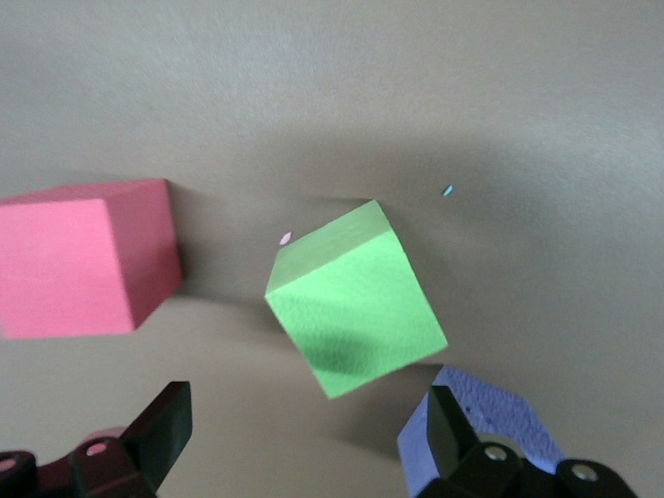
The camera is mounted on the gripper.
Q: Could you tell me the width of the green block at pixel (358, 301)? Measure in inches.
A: 2.3 inches
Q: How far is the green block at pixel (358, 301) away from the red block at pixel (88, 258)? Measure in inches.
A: 4.4 inches
